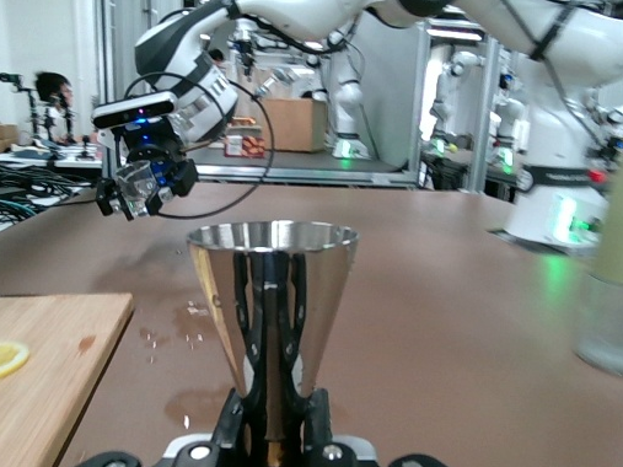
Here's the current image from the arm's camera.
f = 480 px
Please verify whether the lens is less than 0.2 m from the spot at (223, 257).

Yes.

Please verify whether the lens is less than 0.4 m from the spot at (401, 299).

No.

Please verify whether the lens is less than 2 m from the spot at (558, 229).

Yes.

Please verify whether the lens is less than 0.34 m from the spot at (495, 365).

No.

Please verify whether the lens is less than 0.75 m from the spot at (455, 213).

No.

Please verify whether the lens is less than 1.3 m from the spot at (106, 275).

Yes.

